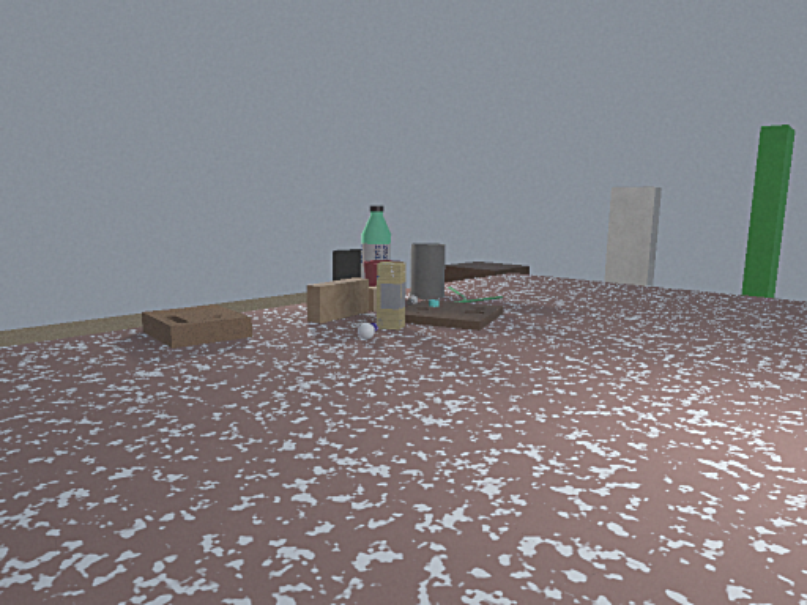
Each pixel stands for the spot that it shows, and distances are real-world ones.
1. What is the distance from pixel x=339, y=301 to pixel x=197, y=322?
around 25 centimeters
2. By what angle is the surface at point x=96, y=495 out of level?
around 0 degrees
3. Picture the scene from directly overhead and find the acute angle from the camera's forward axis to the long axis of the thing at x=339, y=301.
around 33 degrees
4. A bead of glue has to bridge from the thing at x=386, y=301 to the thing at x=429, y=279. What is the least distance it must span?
around 28 centimeters
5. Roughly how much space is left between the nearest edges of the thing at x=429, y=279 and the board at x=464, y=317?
around 10 centimeters
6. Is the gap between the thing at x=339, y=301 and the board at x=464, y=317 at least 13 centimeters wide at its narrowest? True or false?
false
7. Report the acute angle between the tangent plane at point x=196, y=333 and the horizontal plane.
around 89 degrees
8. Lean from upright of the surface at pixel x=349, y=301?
around 0 degrees
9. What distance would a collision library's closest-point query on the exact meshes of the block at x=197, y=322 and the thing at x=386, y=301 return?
around 19 centimeters
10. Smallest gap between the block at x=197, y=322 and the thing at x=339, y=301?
around 12 centimeters
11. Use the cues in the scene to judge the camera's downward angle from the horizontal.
around 9 degrees
